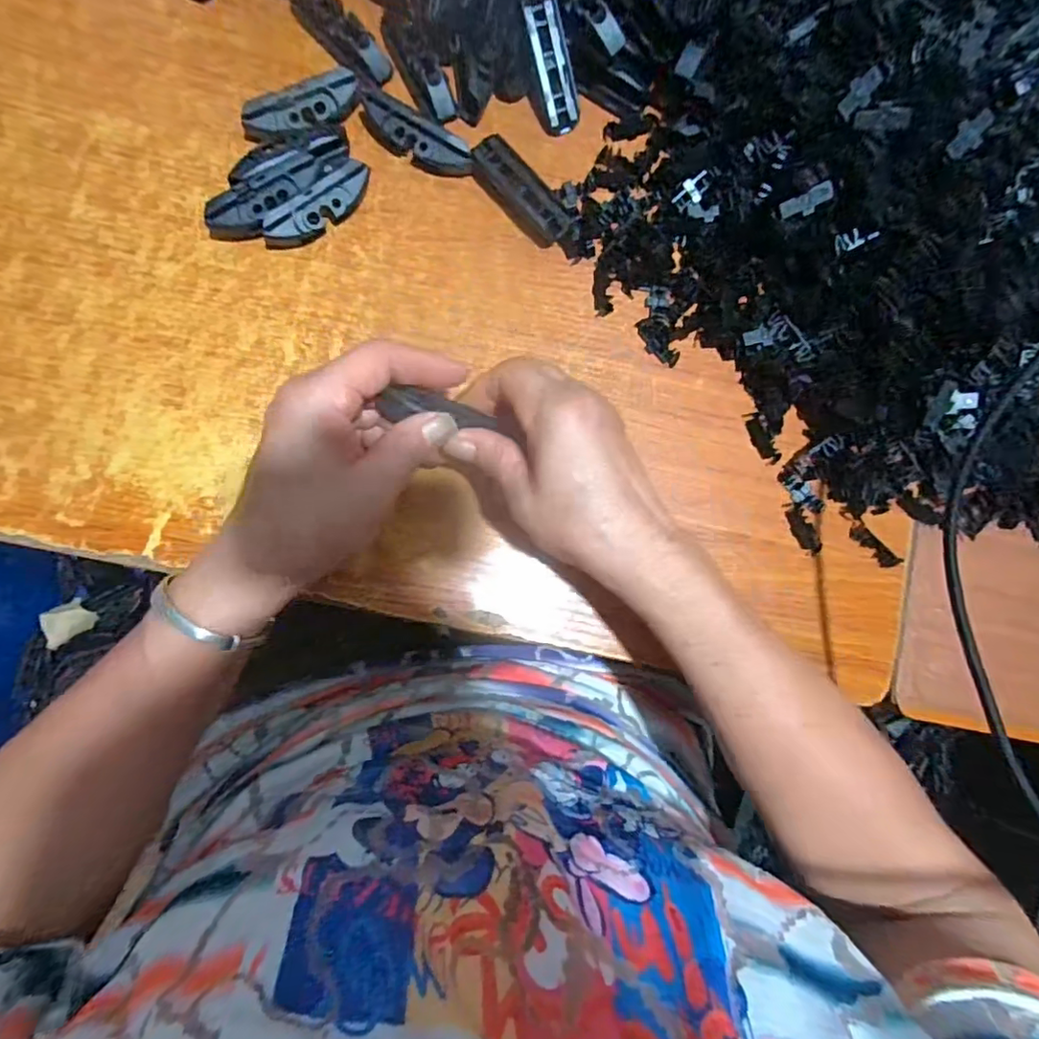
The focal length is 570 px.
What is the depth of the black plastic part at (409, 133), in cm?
34.4
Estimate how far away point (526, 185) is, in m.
0.343
